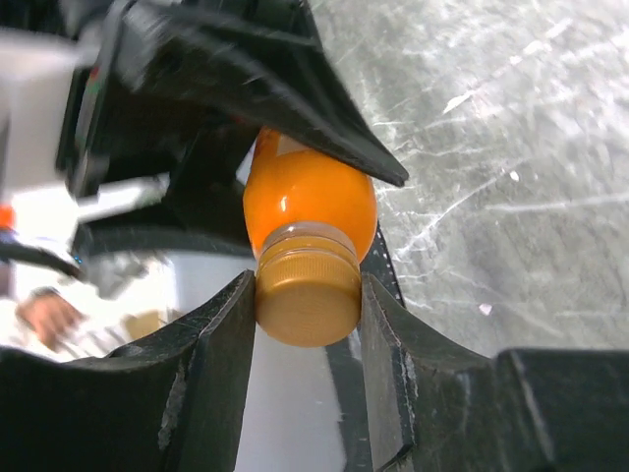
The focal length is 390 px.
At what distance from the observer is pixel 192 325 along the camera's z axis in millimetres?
91

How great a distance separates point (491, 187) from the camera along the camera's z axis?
0.309 m

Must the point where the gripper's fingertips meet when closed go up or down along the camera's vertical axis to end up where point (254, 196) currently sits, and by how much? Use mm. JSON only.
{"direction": "up", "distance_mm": 35}

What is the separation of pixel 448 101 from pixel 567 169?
0.119 metres

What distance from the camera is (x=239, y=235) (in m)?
0.193

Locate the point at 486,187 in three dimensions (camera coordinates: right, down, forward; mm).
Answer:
(134, -38, 312)

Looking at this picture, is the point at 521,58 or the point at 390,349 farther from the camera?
the point at 521,58

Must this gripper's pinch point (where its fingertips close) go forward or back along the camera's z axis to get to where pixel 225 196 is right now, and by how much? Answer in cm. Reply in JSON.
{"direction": "forward", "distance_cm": 5.8}

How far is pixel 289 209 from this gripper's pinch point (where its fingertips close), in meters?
0.030

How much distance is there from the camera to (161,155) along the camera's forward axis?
16.7cm

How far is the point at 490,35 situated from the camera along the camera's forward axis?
1.042ft

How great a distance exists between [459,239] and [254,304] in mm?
237

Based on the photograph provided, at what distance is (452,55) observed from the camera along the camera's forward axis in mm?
342

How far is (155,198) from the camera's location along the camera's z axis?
0.180 metres

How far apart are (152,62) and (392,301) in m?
0.098

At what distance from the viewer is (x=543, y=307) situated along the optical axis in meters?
0.276

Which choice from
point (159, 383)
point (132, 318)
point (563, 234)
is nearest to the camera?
point (159, 383)

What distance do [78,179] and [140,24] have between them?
7.2 centimetres

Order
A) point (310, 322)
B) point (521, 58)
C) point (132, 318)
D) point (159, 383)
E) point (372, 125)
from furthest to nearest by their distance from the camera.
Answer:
point (132, 318) > point (372, 125) > point (521, 58) > point (310, 322) > point (159, 383)

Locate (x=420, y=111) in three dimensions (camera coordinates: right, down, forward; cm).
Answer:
(9.3, -11.6, 36.4)

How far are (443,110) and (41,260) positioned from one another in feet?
3.287

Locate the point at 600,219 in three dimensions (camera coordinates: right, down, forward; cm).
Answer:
(18.5, -0.9, 25.4)

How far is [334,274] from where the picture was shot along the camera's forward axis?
130 millimetres

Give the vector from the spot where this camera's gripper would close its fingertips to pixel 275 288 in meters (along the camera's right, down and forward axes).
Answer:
(-0.010, 0.000, -0.021)

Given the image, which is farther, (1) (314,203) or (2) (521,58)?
(2) (521,58)

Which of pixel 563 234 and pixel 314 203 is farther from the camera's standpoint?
pixel 563 234
